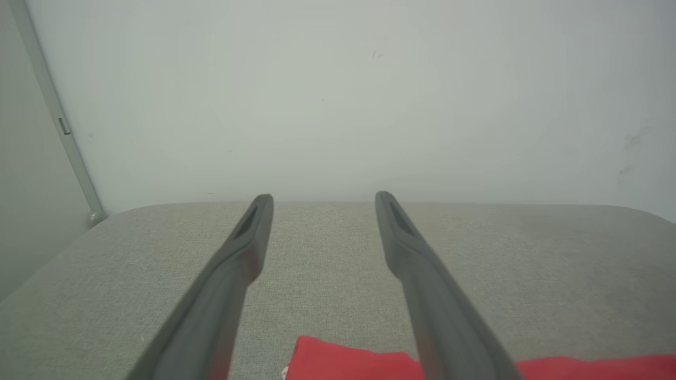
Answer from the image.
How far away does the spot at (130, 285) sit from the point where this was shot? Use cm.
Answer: 28.6 cm.
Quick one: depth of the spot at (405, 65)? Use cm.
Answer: 53.9 cm.
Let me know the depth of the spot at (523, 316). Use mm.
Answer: 263 mm.
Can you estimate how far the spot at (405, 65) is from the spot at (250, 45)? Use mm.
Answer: 318 mm.
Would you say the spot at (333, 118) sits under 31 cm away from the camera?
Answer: No.
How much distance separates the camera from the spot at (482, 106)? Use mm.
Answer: 584 mm.
